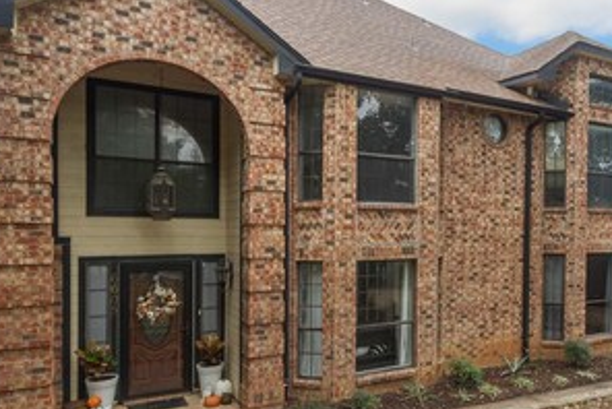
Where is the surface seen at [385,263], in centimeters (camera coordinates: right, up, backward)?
(144, -100, -869)

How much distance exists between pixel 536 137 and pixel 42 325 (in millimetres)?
8646

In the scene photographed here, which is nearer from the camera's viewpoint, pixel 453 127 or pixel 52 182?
pixel 52 182

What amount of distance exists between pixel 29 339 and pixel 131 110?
11.4 feet

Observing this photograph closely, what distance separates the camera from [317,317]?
27.2 ft

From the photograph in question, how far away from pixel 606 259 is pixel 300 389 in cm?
696

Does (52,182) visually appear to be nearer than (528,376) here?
Yes

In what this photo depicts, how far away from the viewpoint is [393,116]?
8.58 metres

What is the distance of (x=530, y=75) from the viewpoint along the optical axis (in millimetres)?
9710

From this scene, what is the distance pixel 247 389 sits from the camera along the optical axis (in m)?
7.86

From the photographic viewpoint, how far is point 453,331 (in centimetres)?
925

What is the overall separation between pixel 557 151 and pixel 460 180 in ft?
7.82

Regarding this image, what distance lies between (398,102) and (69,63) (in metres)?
4.54

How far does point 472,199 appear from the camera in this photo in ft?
30.8

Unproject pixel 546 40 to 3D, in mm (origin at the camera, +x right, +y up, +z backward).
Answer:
(5808, 3971, -11346)

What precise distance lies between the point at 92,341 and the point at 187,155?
120 inches

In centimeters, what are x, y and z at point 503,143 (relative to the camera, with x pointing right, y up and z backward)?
(397, 122, -962)

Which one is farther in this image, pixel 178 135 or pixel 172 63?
pixel 178 135

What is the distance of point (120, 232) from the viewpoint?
8590mm

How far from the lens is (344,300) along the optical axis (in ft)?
26.8

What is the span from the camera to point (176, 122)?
29.0 ft
